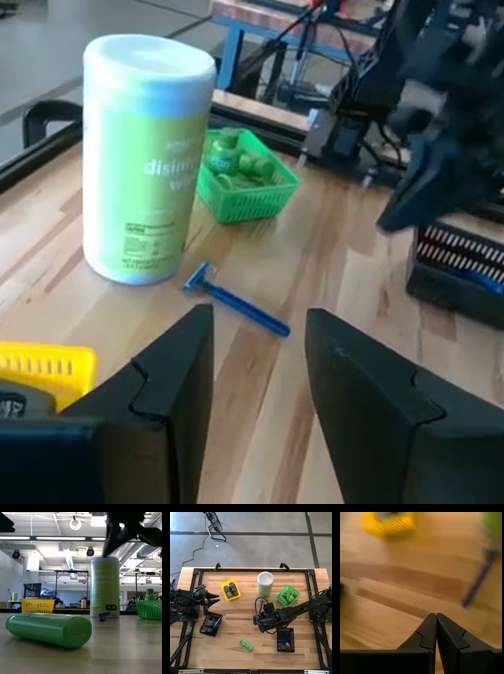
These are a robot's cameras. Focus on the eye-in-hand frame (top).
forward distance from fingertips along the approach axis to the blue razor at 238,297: 33.0 cm
